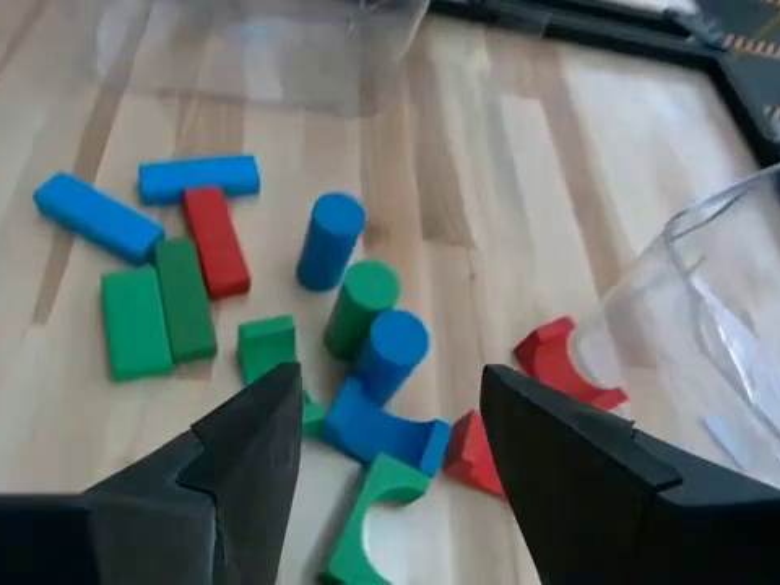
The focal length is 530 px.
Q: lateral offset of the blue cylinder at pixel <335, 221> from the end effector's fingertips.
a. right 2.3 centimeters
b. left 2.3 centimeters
b

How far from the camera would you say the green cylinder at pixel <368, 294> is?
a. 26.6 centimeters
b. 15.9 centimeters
a

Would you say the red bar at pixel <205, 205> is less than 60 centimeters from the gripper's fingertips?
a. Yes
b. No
a

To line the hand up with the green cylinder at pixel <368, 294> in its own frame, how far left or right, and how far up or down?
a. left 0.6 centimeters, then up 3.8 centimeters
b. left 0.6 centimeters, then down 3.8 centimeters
b

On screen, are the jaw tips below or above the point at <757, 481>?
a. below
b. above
b

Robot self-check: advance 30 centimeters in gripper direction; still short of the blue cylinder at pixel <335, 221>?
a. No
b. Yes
a

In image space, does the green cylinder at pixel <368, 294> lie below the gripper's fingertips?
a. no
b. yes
a

